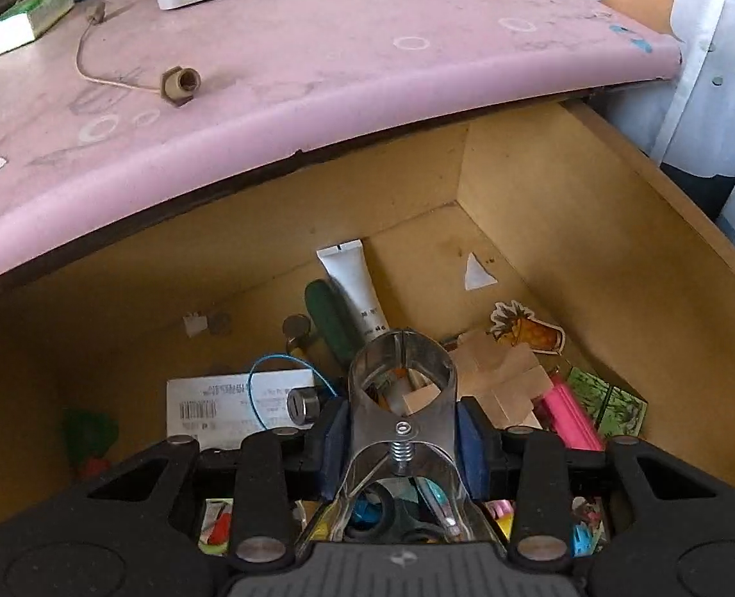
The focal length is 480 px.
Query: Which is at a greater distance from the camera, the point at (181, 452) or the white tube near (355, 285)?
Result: The white tube near (355, 285).
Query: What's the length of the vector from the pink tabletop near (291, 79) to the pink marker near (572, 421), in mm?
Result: 215mm.
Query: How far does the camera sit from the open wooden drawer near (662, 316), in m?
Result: 0.221m.
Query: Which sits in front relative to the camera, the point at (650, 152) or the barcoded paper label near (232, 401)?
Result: The barcoded paper label near (232, 401).
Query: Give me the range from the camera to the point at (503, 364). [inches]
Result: 9.4in.
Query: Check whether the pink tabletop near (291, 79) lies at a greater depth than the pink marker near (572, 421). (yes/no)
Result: No.
